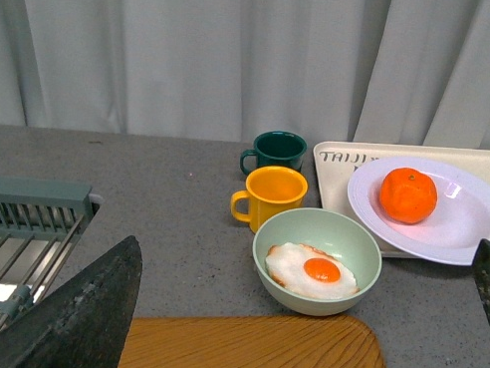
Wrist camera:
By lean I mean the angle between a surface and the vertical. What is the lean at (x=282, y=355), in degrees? 90
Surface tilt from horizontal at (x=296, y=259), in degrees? 6
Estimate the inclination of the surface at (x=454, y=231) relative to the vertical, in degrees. 88
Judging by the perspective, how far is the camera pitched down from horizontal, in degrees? 34
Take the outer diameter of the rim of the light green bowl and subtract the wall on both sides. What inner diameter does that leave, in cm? 12
